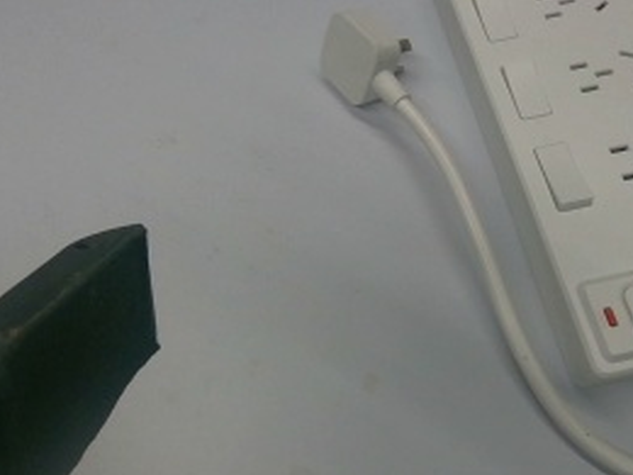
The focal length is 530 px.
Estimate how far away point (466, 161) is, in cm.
24.6
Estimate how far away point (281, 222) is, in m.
0.241
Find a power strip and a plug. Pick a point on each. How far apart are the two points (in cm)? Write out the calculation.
Power strip: pixel (617, 161), depth ≈ 21.2 cm
Plug: pixel (361, 52), depth ≈ 24.0 cm
Difference across the image ≈ 11.4 cm
Depth difference = 24.0 − 21.2 = 2.8 cm
Total distance = √(difference across the image² + depth difference²) = √(11.4² + 2.8²) = 11.7 cm
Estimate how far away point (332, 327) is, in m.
0.219
